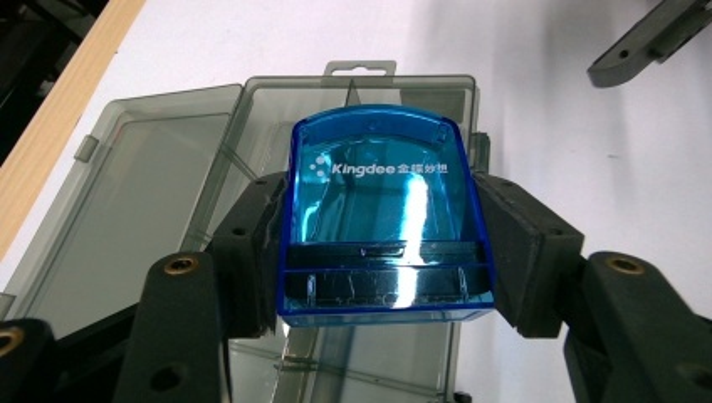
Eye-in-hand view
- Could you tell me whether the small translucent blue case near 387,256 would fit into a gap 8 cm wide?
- yes
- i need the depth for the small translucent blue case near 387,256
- roughly 86 mm
